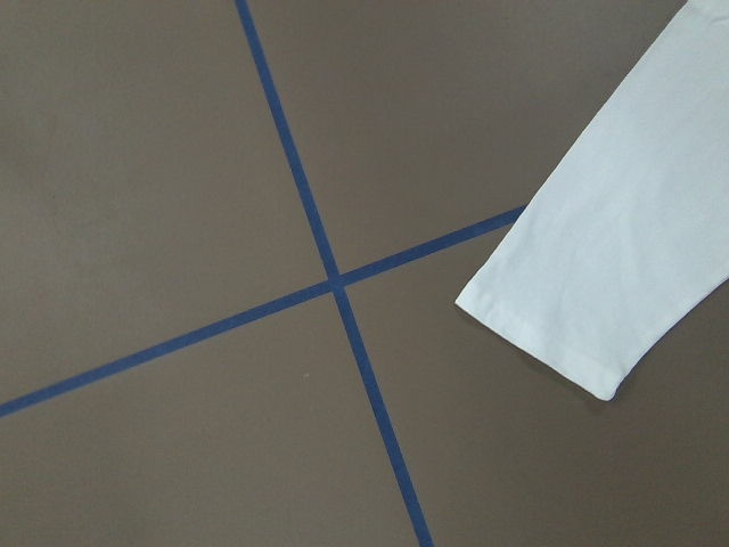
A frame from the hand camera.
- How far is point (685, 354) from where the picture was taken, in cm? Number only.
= 38.7
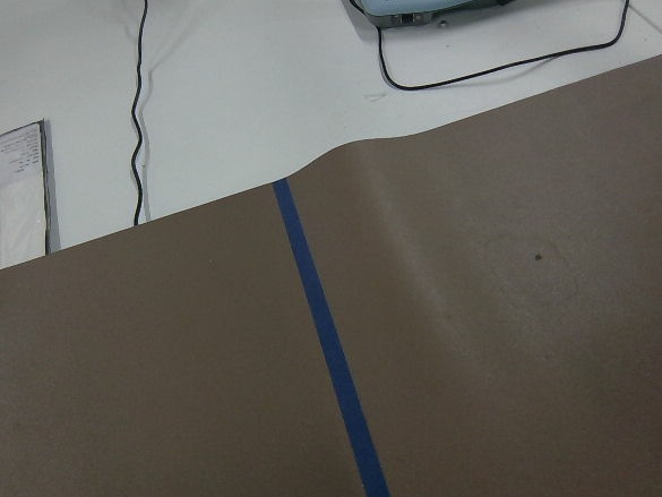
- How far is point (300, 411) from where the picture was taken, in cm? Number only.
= 25.8
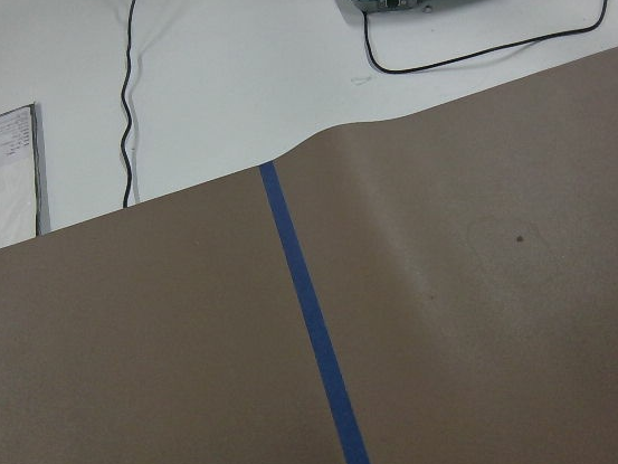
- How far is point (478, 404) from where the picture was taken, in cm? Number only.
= 23.9
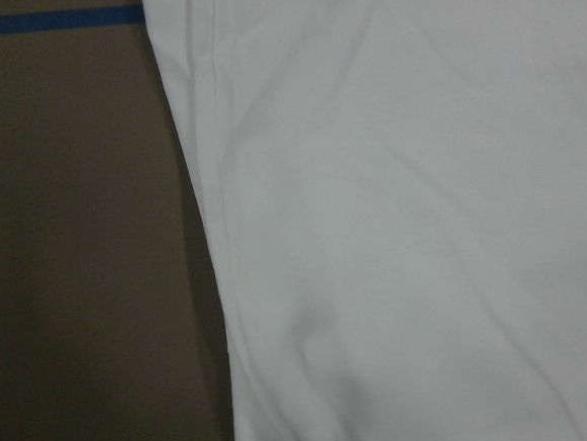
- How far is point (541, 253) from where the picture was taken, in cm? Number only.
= 19.6
